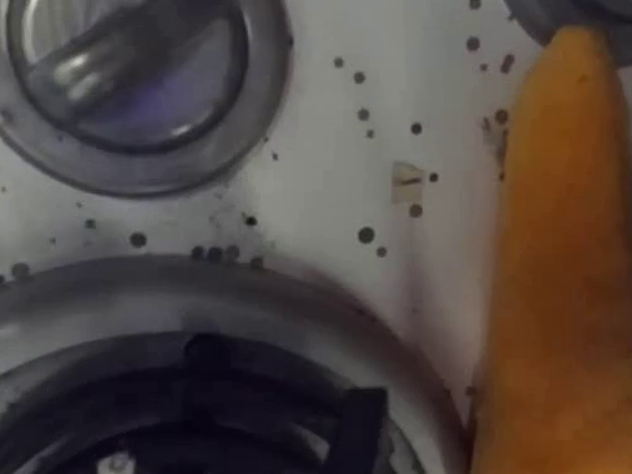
Tell me the distance from the viewpoint to the spot at (211,409). Use a full sentence. The distance from the camera to the spot at (211,409) is 17.8 cm.
I'm wondering how far the carrot plush toy near (569,332) is from the spot at (529,356). Use a full sentence. The vector from the spot at (529,356) to the carrot plush toy near (569,332) has a length of 0.9 cm.
distance from the spot at (455,156) to the spot at (298,327)? Use a full sentence. distance from the spot at (455,156) to the spot at (298,327) is roughly 4.8 cm
need distance the spot at (211,409) to the spot at (541,326)
Use a full sentence. distance from the spot at (211,409) to the spot at (541,326) is roughly 6.5 cm
Could you estimate how far the carrot plush toy near (569,332) is from the camera? Use a full sentence. From where the picture was taken, the carrot plush toy near (569,332) is about 17.1 cm away.
Say the depth of the spot at (529,356). Use a full sentence. Seen from the camera, the spot at (529,356) lies at a depth of 17.5 cm.
